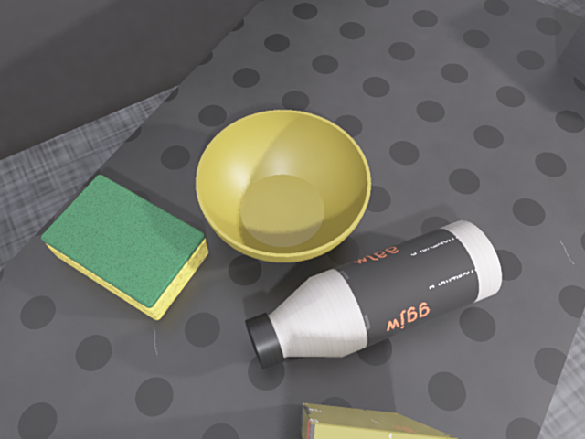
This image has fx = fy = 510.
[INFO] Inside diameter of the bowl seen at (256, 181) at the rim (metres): 0.11
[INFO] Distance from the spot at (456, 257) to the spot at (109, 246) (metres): 0.21
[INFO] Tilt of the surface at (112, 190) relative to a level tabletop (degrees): 0
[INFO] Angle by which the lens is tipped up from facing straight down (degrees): 29
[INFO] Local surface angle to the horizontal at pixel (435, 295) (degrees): 43
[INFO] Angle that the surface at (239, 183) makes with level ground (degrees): 43
